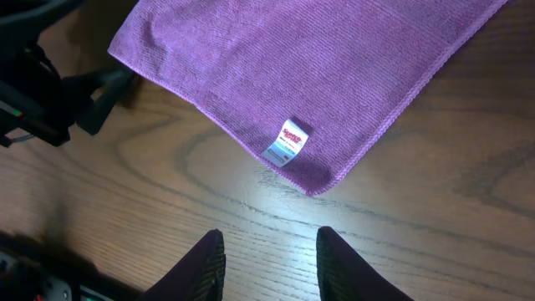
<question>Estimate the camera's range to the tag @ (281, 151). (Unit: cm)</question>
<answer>21.1 centimeters.</answer>
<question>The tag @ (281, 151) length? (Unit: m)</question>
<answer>0.033 meters.</answer>
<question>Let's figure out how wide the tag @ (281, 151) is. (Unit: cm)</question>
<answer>2.0 centimeters.</answer>
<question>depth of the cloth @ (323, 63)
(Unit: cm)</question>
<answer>19.6 centimeters.</answer>
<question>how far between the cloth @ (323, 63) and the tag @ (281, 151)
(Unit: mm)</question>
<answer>72 millimeters.</answer>
